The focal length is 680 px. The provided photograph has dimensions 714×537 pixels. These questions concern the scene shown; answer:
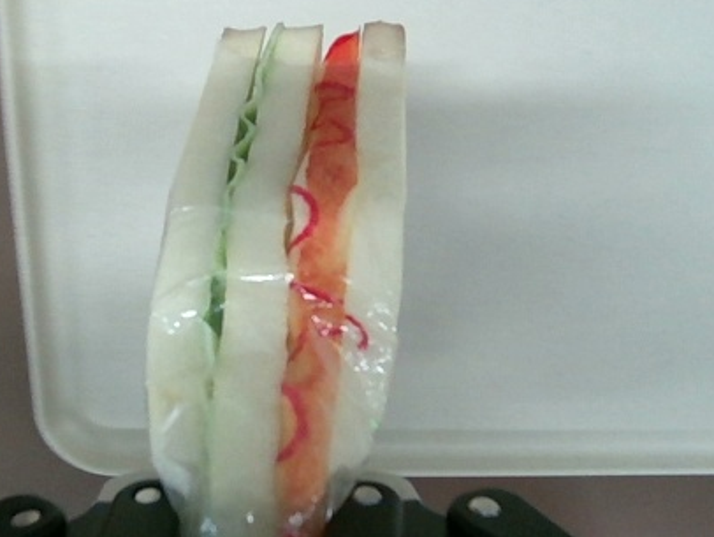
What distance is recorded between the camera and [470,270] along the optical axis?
30.7cm

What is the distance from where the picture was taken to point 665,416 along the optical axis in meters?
0.352

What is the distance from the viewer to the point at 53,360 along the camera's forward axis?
0.978 ft

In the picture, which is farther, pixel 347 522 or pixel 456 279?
pixel 456 279

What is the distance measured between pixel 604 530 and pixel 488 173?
0.696 ft

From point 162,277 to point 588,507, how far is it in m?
0.315

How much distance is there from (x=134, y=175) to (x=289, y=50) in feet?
0.452

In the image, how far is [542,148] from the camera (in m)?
0.289

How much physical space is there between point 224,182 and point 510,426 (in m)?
0.250

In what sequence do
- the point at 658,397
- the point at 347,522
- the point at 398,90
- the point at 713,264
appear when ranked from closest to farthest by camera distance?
1. the point at 347,522
2. the point at 398,90
3. the point at 713,264
4. the point at 658,397

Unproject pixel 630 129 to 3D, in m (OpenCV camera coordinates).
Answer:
(0.115, -0.059, 0.290)

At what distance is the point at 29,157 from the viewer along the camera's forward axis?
0.263m

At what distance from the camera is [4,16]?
239 millimetres

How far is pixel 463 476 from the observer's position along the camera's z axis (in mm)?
353

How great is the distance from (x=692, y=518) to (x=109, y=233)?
0.334 m

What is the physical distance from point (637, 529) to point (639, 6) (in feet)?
0.878

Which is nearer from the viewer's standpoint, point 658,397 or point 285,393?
point 285,393

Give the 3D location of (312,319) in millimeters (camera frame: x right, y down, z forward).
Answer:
(-8, 9, 123)

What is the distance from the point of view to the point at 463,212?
296 mm

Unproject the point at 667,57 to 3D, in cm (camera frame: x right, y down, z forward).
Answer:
(12.6, -8.6, 27.9)

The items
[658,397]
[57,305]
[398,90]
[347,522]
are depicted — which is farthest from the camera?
[658,397]

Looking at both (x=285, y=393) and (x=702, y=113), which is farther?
(x=702, y=113)

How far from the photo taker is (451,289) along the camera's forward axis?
310 mm
